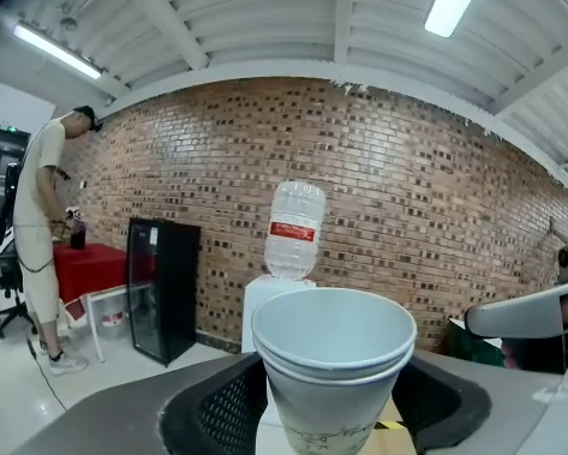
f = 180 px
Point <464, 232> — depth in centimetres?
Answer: 99.0
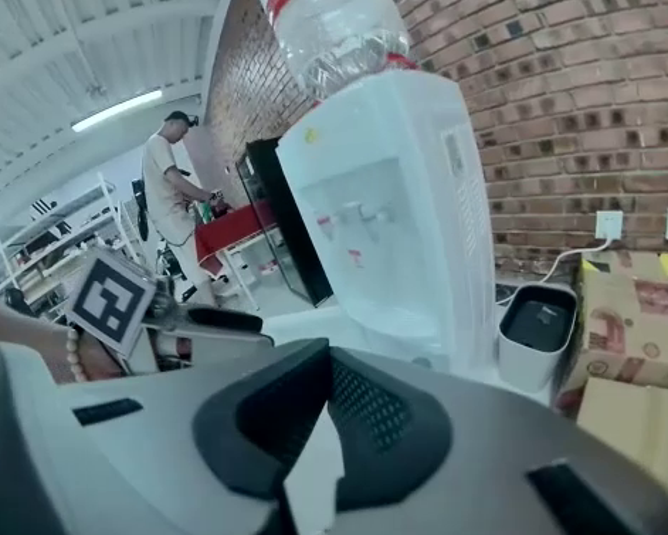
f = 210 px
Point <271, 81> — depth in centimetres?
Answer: 106.5
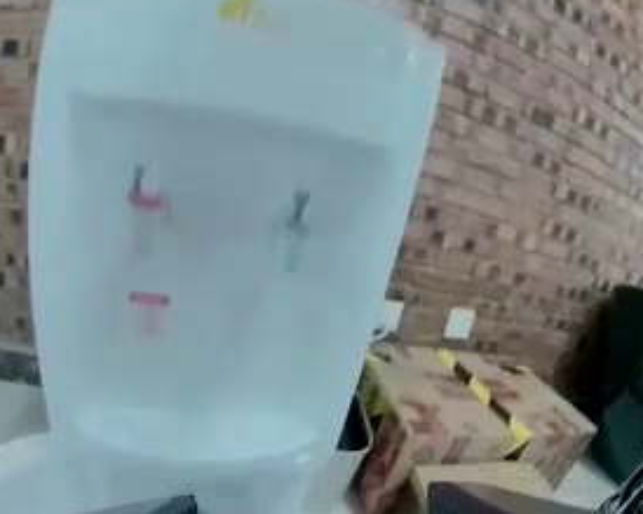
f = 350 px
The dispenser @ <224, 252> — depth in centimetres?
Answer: 25.6
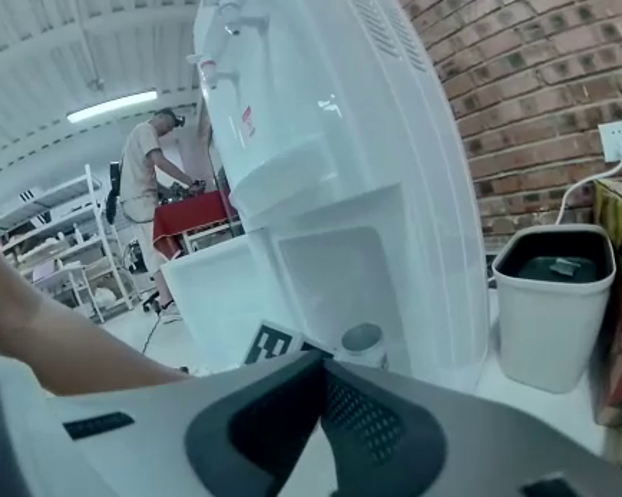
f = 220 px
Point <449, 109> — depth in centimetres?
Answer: 25.7
